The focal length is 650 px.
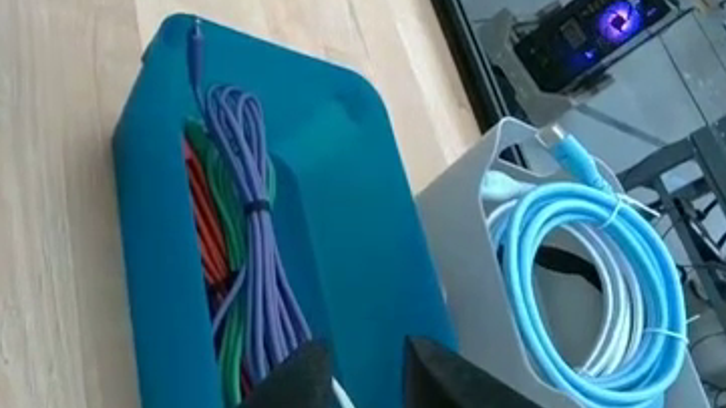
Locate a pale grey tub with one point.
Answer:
[469, 270]

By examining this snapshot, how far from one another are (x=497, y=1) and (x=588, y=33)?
1.743 ft

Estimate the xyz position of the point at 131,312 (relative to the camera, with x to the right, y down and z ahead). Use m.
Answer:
(-0.095, 0.044, 0.257)

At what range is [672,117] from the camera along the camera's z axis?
3682 mm

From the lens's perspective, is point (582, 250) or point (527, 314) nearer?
point (527, 314)

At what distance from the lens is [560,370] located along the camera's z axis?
34.1 cm

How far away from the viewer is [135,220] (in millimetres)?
260

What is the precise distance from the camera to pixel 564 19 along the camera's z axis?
2.537m

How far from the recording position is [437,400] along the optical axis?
0.084 m

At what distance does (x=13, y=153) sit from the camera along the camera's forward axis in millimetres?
258

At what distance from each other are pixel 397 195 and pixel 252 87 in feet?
0.283

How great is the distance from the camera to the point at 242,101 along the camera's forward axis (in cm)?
30.2

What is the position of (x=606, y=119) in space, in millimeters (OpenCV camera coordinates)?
(1181, -408, 3334)

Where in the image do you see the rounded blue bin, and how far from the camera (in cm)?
(258, 228), 27.8 cm

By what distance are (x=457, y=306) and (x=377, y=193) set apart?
9.7cm

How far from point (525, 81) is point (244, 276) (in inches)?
99.25

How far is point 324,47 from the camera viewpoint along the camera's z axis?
454 mm

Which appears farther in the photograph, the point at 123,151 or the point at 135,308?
the point at 123,151

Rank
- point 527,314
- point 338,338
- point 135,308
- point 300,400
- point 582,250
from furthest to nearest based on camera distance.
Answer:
point 582,250, point 527,314, point 338,338, point 135,308, point 300,400
